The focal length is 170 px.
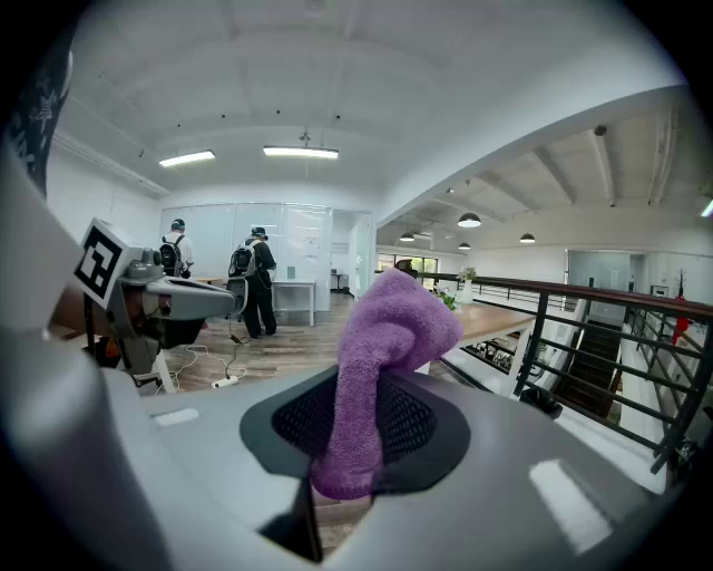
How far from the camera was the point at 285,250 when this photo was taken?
3.509m

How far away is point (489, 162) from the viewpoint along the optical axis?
3.883 feet

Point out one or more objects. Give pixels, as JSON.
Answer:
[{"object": "folded tuft", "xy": [379, 367]}]

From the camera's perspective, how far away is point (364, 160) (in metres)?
3.455

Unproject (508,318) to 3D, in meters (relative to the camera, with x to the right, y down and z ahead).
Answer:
(0.901, 0.212, 0.812)

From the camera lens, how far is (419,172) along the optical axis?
224.8cm

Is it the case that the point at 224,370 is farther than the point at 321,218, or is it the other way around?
the point at 321,218

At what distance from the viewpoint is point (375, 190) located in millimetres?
3905

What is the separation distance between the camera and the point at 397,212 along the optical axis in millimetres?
3164

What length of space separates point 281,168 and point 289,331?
11.891 ft

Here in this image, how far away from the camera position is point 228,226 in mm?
3152

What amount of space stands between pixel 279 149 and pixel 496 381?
396.1cm

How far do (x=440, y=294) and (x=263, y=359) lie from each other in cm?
184.9

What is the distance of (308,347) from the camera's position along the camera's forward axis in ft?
6.540

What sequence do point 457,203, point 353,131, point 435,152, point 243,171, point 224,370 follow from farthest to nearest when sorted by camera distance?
point 457,203, point 243,171, point 353,131, point 435,152, point 224,370

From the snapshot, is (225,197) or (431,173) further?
(225,197)

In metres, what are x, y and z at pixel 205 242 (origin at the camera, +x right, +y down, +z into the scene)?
(-3.542, -0.938, 3.013)

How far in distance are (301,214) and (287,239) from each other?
2.101 feet
